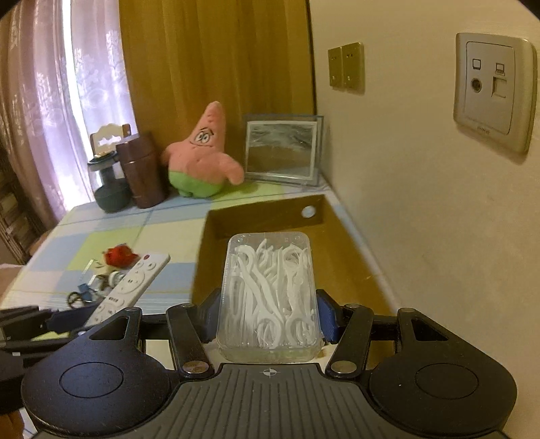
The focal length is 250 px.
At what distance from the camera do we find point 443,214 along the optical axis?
0.21m

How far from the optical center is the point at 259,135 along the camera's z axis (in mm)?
616

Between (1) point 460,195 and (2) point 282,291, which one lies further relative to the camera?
(1) point 460,195

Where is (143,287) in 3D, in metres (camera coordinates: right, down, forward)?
(-0.106, 0.046, 0.194)

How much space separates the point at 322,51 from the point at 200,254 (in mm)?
521

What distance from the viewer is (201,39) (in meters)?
0.49

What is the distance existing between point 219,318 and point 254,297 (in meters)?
0.02

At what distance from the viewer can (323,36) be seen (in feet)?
1.45

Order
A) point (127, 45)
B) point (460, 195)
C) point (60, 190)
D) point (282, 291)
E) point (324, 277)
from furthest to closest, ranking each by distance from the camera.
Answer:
point (60, 190), point (127, 45), point (324, 277), point (460, 195), point (282, 291)

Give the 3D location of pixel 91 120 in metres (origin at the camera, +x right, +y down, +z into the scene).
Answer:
(-1.162, -0.738, 1.237)

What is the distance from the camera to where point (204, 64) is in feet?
1.74

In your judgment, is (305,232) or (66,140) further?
(66,140)

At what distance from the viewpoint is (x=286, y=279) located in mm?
133

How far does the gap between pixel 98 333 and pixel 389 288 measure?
0.37 meters

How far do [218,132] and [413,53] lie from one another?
0.49 m

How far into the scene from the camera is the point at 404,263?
0.30m

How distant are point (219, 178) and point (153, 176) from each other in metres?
0.19

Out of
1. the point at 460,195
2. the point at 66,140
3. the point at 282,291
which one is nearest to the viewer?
the point at 282,291

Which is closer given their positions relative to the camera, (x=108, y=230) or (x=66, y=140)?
(x=108, y=230)

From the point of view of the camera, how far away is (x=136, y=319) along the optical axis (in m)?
0.08

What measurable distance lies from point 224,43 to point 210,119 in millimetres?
213

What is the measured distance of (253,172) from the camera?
658mm

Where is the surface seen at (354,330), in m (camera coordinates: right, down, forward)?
(0.028, 0.032, 0.075)
